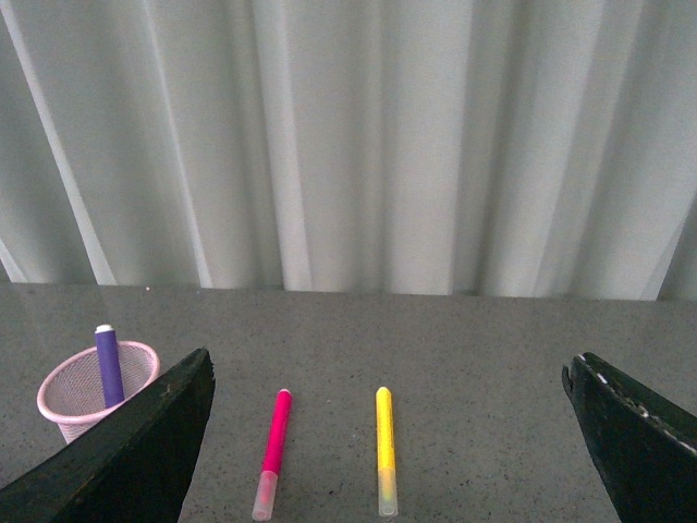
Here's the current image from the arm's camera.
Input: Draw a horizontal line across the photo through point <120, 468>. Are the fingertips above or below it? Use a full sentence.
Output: The fingertips appear above point <120, 468> in the photo.
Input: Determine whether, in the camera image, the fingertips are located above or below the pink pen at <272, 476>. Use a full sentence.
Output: The fingertips appear above the pink pen at <272, 476> in the camera image.
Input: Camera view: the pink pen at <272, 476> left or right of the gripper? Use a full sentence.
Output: In this image, the pink pen at <272, 476> sits on the gripper's left.
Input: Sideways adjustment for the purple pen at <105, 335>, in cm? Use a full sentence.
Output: The lateral move that lines the hand up with the purple pen at <105, 335> is 21.6cm left.
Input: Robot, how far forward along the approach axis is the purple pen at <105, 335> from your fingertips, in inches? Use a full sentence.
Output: The purple pen at <105, 335> lies ahead of the gripper tips, along the gripper axis, by 8.3in.
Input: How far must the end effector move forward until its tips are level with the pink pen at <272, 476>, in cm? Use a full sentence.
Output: Along the gripper's pointing direction, the pink pen at <272, 476> lies ahead of the fingertips by 15.4cm.
